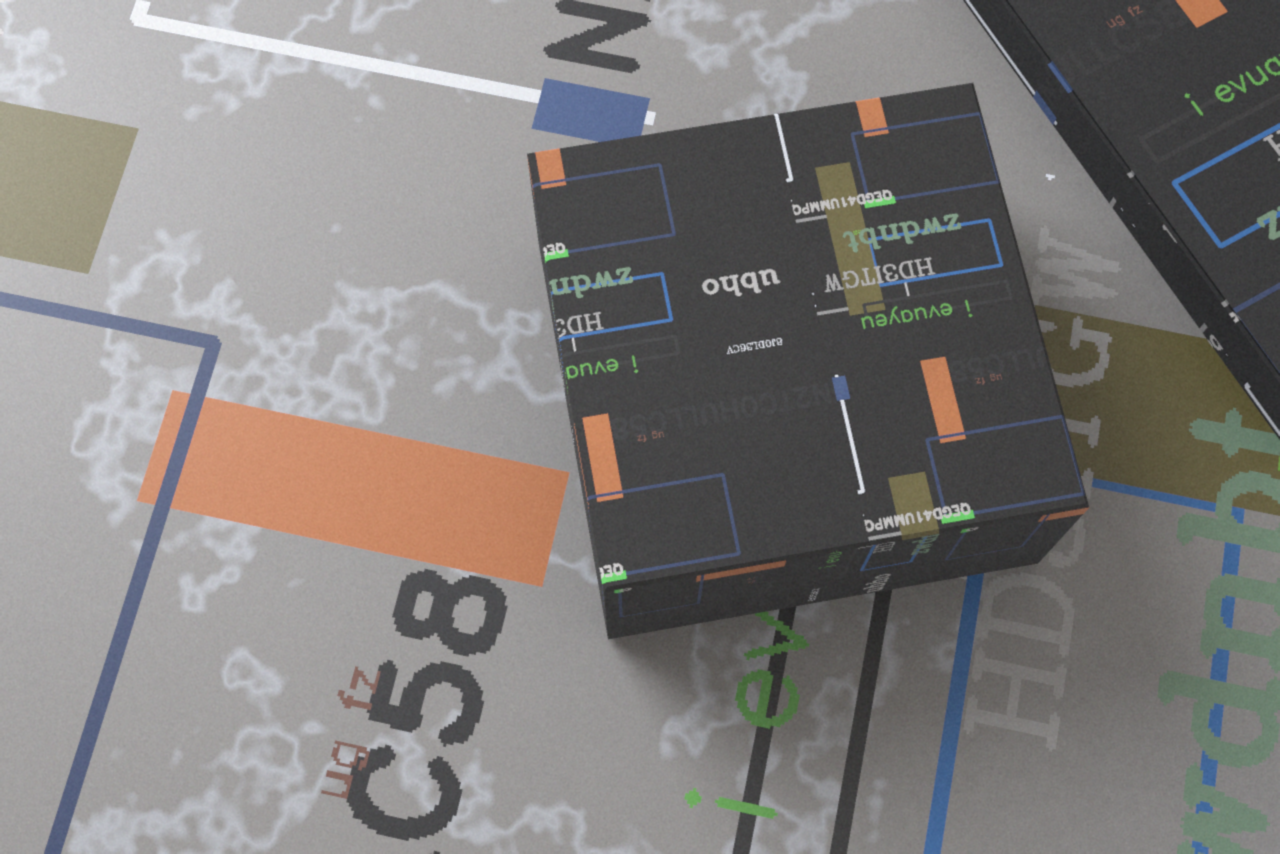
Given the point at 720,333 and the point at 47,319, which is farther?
the point at 47,319

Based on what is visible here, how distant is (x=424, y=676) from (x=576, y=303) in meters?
0.092

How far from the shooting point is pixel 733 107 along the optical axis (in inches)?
16.85

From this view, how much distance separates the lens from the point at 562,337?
1.169 feet

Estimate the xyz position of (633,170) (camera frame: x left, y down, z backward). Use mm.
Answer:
(1, -55, -368)

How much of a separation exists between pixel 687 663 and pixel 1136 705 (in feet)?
0.330

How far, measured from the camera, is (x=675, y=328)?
0.357 metres

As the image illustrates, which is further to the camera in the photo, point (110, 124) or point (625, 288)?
point (110, 124)

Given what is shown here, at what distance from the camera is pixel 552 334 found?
408 millimetres

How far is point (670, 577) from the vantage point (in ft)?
1.115

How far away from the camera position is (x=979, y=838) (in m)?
0.371

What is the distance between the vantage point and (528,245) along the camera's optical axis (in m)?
0.416

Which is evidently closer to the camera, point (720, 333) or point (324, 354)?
point (720, 333)

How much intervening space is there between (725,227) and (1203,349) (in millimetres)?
126

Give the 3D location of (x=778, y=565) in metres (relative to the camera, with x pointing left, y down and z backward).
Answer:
(-0.028, 0.028, -0.345)

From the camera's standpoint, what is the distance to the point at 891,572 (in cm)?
37.0

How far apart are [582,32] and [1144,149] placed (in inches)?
5.60
